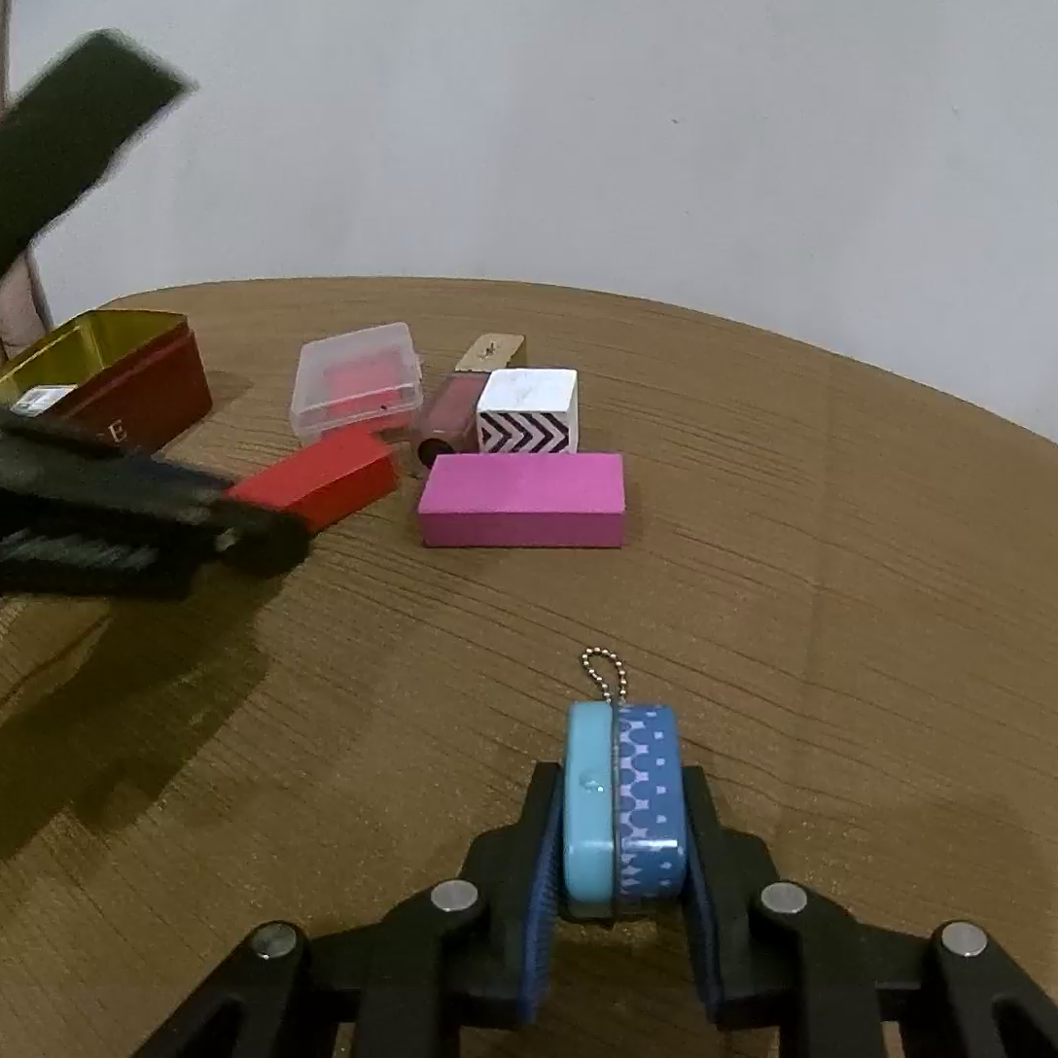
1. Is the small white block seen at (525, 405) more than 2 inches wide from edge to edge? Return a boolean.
false
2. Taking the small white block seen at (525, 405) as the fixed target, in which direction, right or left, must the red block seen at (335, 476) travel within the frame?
right
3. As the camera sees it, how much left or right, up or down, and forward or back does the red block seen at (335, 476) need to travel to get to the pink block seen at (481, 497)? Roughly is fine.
right by 2 inches, then down by 0 inches, then back by 0 inches
